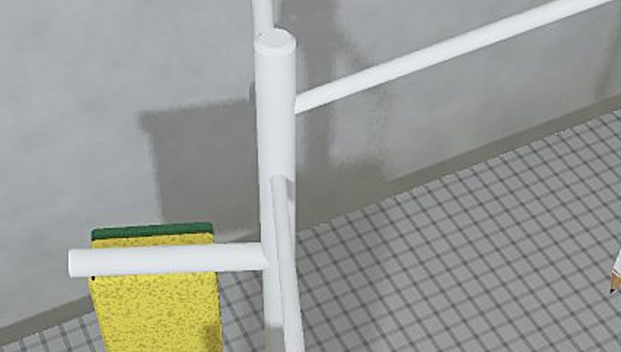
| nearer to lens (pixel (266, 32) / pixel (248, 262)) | pixel (266, 32) |
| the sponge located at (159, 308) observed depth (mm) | 432 |
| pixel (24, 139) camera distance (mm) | 650 |
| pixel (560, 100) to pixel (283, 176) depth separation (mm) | 577 |
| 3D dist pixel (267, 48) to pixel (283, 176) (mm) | 62 |
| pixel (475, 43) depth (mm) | 328 |
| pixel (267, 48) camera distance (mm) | 319 |
